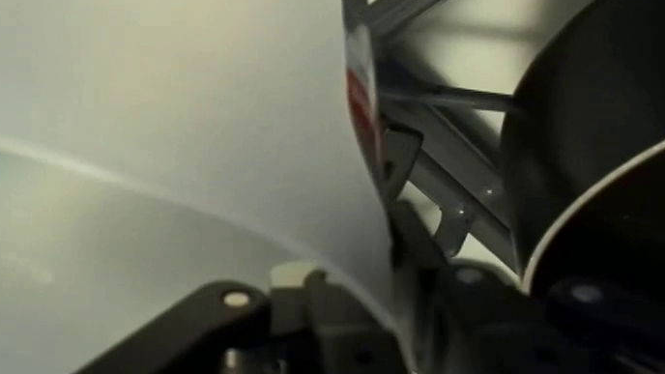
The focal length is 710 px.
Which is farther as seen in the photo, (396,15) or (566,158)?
(396,15)

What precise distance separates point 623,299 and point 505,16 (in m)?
0.206

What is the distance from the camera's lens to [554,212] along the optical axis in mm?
229

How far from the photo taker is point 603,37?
9.56 inches

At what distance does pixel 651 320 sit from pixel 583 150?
0.365 ft

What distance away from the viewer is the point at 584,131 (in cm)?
22.7

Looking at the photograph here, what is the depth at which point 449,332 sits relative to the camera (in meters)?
0.124

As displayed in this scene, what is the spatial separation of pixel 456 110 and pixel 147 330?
0.253 meters

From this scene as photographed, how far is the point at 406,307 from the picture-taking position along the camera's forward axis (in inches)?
5.78

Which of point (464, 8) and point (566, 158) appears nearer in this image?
point (566, 158)

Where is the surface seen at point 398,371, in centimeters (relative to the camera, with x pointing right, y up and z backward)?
(0.8, -2.5, -9.7)

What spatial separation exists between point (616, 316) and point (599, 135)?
110 mm

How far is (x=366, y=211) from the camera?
0.454 feet

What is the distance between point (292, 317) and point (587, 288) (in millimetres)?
51

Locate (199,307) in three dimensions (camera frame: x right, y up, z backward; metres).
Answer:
(-0.022, -0.020, -0.116)

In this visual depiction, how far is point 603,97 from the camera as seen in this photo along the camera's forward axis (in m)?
0.227

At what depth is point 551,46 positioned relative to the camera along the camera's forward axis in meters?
0.268

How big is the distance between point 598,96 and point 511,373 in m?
0.153

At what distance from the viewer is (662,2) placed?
0.762 feet

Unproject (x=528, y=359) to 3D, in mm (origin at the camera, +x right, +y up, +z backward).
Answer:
(26, -23, -102)
